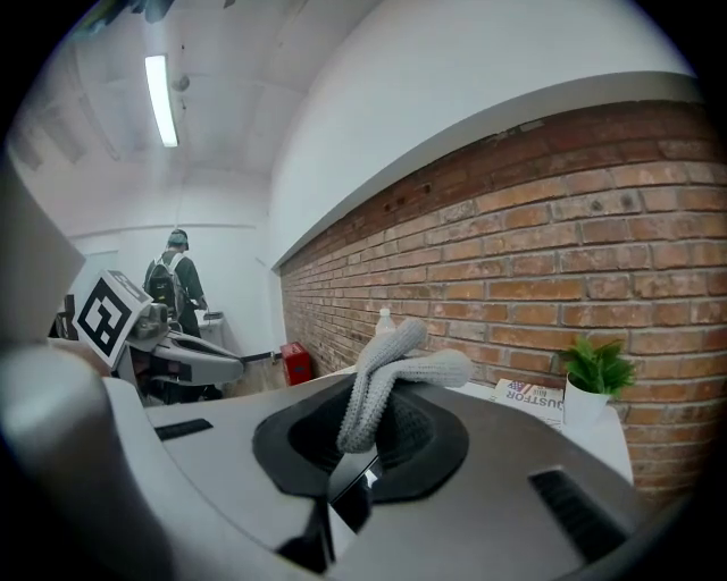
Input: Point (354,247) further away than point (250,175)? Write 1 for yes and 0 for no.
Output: 0
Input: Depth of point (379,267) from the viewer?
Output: That's 28.8 inches.
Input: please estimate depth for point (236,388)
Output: Looks like 61.7 inches.
